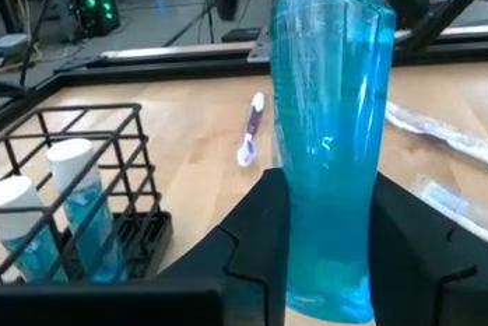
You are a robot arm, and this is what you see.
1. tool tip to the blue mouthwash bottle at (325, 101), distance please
0.028 m
